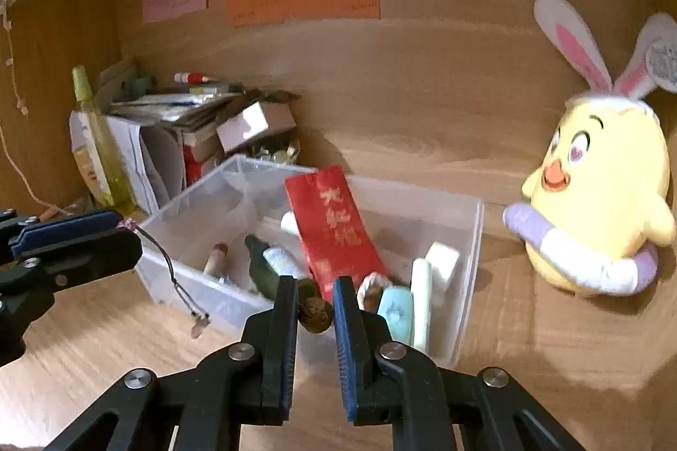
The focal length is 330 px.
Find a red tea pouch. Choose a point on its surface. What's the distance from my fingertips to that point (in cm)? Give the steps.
Where the fingertips would meet: at (314, 296), depth ≈ 12.9 cm
Red tea pouch: at (336, 242), depth ≈ 27.2 cm
Forward = object depth - fingertip depth = 27.2 - 12.9 = 14.3 cm
Right of the fingertips ≈ 2.0 cm
Down from the fingertips ≈ -0.5 cm
Distance = sqrt(forward^2 + right^2 + down^2) = sqrt(14.3^2 + 2.0^2 + (-0.5)^2) = 14.4 cm
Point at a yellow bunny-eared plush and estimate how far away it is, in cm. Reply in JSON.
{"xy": [585, 181], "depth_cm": 18.8}
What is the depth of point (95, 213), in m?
0.14
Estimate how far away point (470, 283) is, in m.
0.19
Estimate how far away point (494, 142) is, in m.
0.34
